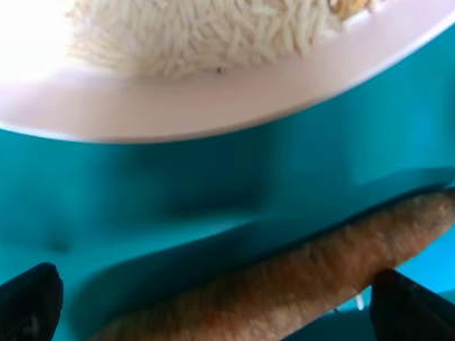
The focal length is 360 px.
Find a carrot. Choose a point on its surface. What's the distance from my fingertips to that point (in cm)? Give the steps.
Where the fingertips would meet: at (213, 284), depth ≈ 9.5 cm
Carrot: at (232, 317), depth ≈ 9.8 cm
Ahead = object depth - fingertip depth = 9.8 - 9.5 = 0.3 cm
Right of the fingertips ≈ 0.5 cm
Down from the fingertips ≈ 1.0 cm
Total distance = sqrt(ahead^2 + right^2 + down^2) = sqrt(0.3^2 + 0.5^2 + 1.0^2) = 1.2 cm
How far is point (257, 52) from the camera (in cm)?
8.1
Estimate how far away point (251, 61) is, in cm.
8.1
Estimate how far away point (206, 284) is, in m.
0.108
